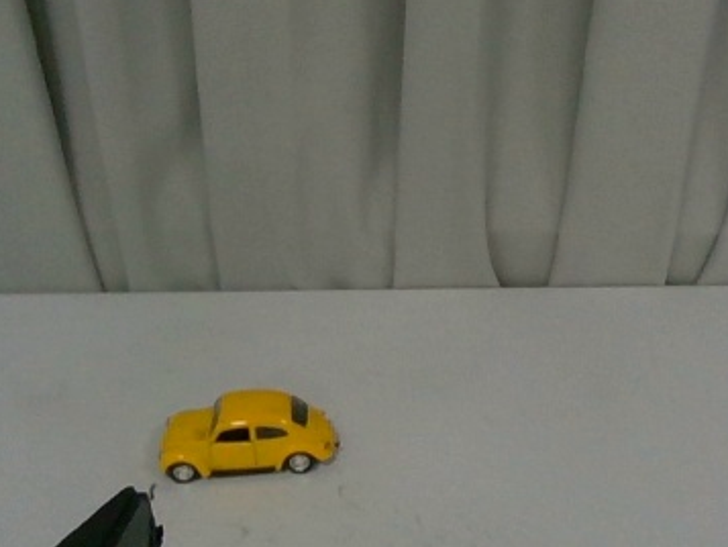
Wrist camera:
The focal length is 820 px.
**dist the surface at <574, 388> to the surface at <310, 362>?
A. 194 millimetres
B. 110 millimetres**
A

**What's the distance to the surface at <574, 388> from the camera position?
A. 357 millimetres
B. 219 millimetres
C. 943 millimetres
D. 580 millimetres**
D

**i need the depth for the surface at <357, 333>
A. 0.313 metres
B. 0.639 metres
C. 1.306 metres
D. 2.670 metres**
B

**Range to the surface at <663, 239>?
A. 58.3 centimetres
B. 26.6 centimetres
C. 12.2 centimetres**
A

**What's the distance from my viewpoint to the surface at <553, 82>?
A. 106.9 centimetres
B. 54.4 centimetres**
B

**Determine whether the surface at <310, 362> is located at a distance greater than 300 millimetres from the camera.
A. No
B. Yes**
B

